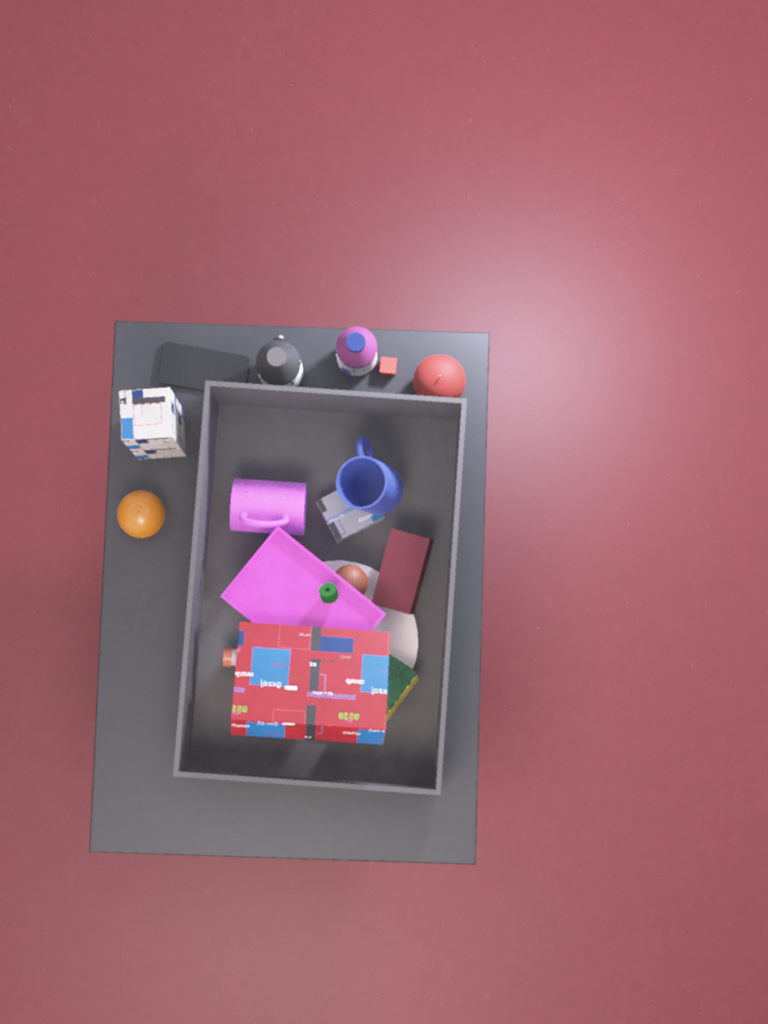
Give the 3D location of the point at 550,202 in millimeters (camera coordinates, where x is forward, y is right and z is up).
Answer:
(3858, 326, 607)

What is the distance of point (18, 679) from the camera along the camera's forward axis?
375.1cm

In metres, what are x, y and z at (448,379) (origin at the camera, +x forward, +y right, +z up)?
(3.098, 0.102, 0.209)

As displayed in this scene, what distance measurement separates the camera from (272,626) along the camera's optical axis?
298.2cm

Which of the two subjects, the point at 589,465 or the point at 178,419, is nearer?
the point at 178,419

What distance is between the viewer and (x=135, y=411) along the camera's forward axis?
2958mm

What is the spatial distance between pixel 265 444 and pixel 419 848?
68.6 centimetres

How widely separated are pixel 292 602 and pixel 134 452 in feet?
1.14

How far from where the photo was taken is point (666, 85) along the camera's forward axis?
388.5cm

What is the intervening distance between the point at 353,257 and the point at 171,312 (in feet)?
1.22

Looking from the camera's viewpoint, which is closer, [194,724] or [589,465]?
[194,724]

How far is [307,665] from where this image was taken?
2.95 metres

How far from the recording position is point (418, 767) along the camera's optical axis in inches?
122.10

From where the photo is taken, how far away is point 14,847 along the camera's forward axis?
12.190ft

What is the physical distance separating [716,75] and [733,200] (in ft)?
0.84

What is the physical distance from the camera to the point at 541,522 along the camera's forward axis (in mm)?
3787
